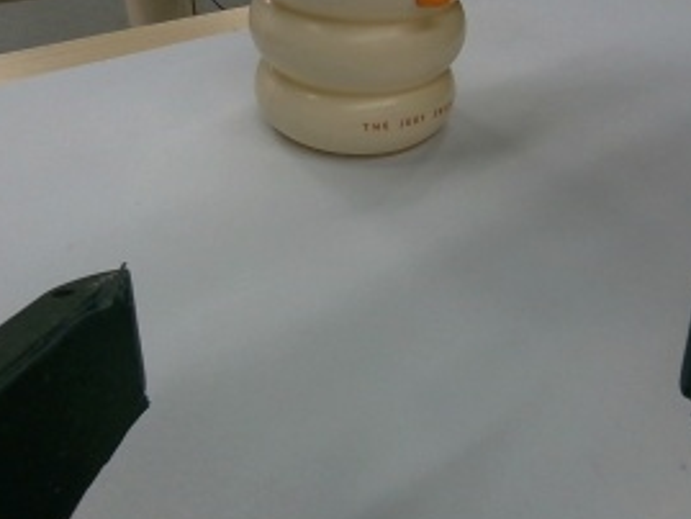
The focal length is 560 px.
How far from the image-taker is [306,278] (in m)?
0.215

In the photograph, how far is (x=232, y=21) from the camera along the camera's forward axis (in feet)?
1.482

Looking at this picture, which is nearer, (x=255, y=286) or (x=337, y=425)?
(x=337, y=425)

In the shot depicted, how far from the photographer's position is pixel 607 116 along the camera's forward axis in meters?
0.316

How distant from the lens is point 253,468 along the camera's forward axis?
160 mm

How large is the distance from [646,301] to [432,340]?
0.287 ft

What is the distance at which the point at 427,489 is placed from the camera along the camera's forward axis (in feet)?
0.512

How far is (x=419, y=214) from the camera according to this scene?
0.807ft

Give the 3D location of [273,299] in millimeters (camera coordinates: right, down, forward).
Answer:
(-26, 15, 207)

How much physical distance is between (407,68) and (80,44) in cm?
29.1

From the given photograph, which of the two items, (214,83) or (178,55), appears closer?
(214,83)

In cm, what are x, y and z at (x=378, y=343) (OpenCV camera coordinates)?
(1.2, 2.9, 19.4)

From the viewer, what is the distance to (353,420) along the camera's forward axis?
0.172m

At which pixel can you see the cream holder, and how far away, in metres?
(358,55), 0.234 metres

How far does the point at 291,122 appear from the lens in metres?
0.267

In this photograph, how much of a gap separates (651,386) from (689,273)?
0.067 m

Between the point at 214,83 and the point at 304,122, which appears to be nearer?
the point at 304,122

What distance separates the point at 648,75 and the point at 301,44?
25.3cm
